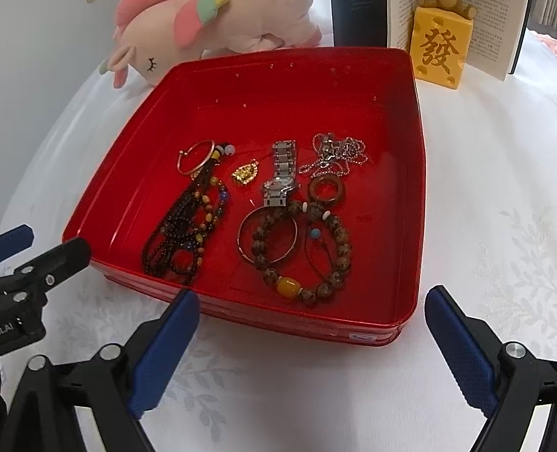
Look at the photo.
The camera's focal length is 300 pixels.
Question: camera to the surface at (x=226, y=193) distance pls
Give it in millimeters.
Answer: 252

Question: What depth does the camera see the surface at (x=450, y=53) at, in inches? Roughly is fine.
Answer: 9

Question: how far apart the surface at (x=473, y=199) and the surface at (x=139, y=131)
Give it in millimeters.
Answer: 307

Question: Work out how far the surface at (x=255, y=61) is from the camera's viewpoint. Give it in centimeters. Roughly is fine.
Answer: 26

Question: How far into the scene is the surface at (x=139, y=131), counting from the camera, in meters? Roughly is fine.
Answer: 0.26

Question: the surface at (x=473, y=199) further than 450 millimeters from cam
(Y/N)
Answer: N.

